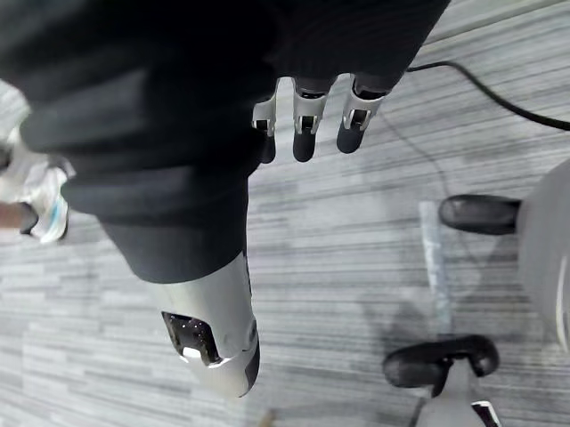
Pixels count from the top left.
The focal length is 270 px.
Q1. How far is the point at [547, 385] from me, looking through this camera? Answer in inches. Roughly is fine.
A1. 18 inches

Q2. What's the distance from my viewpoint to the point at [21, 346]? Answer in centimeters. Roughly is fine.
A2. 110 centimeters

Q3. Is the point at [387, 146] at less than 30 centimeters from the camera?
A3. No

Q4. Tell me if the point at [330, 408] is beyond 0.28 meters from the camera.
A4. Yes

